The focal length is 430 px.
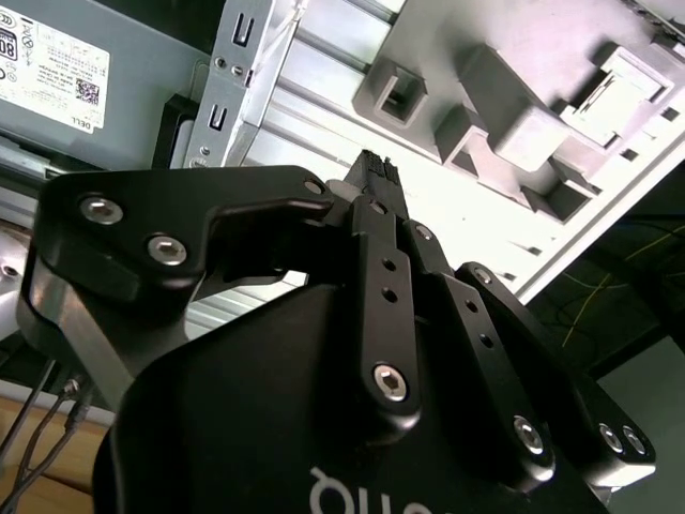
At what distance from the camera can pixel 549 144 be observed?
0.210 meters

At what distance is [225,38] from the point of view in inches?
6.36

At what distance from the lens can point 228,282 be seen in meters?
0.104

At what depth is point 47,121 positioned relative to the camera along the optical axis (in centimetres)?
20.2

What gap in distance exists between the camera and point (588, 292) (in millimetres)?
1540

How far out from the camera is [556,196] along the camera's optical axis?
0.377 metres

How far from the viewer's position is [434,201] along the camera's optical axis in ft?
1.325

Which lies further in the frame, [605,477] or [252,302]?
[252,302]

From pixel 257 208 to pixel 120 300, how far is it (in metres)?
0.038

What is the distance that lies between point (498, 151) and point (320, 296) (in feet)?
0.530

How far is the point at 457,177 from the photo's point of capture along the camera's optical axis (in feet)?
1.268

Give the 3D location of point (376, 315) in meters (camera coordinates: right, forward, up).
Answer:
(0.007, 0.083, -0.012)

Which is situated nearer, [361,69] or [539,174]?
[361,69]

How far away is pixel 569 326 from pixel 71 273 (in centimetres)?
185.7

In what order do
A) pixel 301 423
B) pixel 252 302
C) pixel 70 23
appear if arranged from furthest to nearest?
pixel 252 302, pixel 70 23, pixel 301 423

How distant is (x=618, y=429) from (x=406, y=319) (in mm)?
56

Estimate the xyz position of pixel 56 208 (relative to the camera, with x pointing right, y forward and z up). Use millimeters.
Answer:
(-48, 71, 8)

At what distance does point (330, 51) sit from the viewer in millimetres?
323

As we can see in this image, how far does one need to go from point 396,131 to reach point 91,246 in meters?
0.318

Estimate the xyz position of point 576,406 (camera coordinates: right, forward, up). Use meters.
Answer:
(0.054, 0.095, -0.034)

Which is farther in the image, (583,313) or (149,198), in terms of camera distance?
(583,313)

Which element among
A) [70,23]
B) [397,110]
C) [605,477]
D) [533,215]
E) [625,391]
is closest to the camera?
[605,477]

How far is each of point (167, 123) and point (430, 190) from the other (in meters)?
0.263
